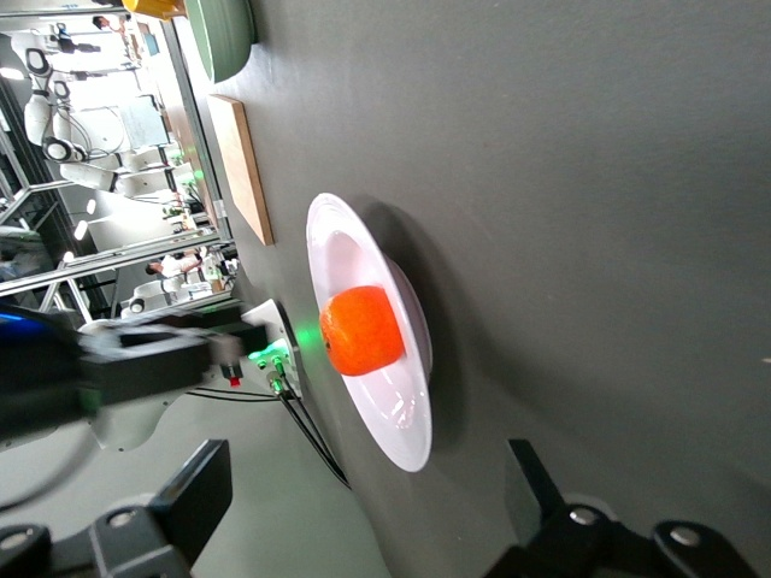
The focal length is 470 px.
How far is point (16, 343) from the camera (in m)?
0.249
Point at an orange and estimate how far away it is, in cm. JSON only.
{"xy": [359, 328], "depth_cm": 32.0}
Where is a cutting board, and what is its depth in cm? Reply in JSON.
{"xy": [229, 114], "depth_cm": 74.3}
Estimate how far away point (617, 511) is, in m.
0.196
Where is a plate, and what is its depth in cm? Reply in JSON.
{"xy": [389, 396], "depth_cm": 38.9}
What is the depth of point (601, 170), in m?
0.156
